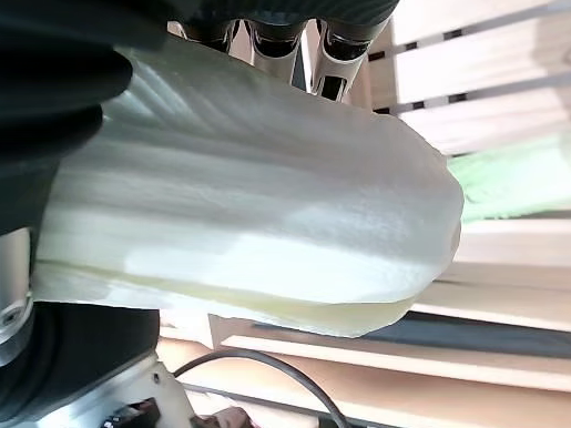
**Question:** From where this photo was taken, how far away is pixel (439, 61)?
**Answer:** Approximately 0.475 m

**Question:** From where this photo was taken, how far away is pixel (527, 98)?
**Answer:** Approximately 0.444 m

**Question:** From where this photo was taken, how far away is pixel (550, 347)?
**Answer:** Approximately 0.395 m

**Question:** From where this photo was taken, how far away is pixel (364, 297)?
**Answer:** Approximately 0.109 m

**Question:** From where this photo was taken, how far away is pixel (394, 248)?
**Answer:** Approximately 0.109 m

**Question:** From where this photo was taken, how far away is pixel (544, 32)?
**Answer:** Approximately 0.425 m

